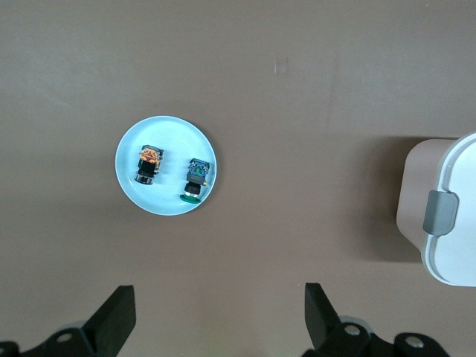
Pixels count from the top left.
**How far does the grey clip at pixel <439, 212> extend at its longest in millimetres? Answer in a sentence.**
It measures roughly 65 mm.

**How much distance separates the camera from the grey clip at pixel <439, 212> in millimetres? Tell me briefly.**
About 408 mm.

